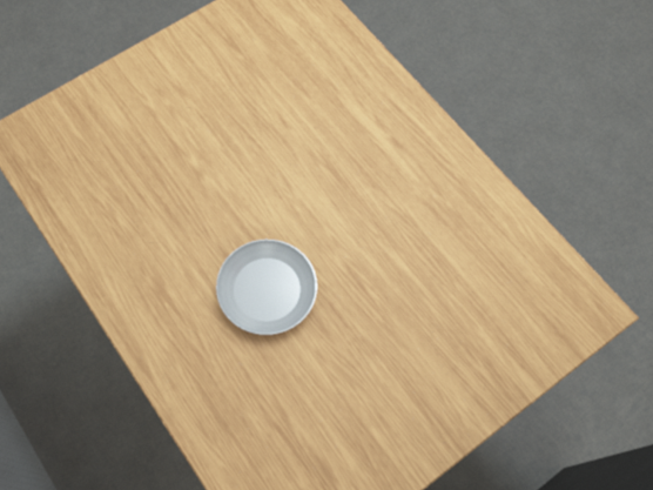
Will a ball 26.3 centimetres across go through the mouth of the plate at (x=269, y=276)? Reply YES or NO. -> NO
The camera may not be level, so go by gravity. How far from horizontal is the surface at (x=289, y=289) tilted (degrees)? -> 0
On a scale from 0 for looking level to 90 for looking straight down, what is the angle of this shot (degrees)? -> 67
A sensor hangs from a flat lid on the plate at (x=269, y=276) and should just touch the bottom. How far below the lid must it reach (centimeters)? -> 1.5
